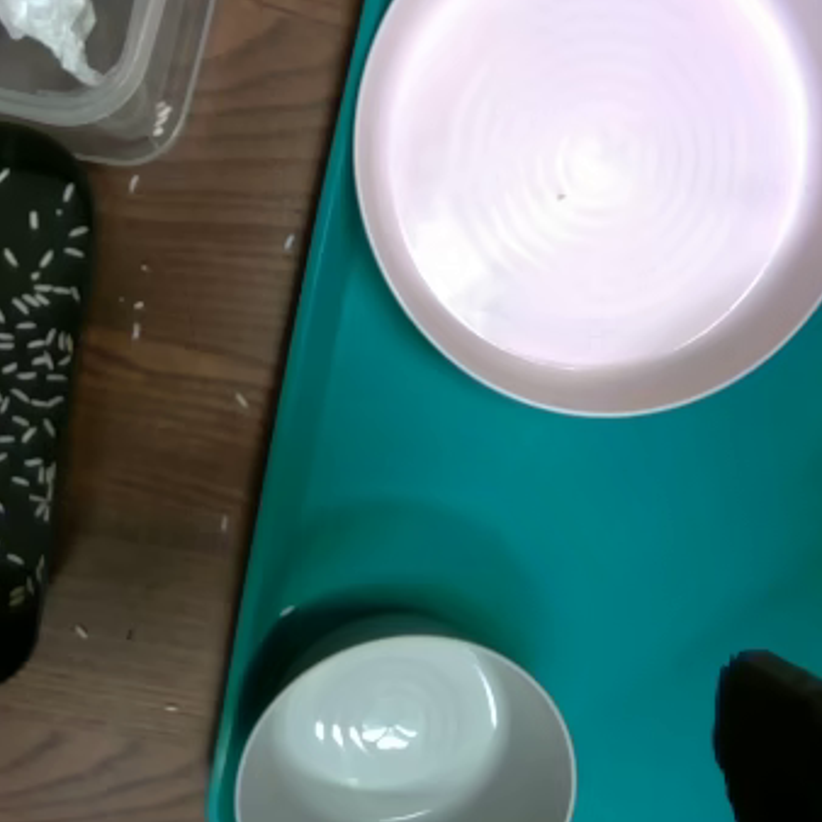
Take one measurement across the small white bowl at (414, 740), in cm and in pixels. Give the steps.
True size ~ 11.6 cm
Opposite edges: (251, 735), (567, 735)
Size in pixels = 567 - 251 = 316 px
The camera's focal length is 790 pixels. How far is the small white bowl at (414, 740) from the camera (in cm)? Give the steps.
Distance = focal length * true size / size in pixels = 790 * 11.6 / 316 = 29.0 cm
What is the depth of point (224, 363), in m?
0.295
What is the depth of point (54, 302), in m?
0.283
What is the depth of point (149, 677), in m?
0.311
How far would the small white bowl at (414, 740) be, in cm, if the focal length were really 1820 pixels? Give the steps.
Distance = focal length * true size / size in pixels = 1820 * 11.6 / 316 = 66.8 cm
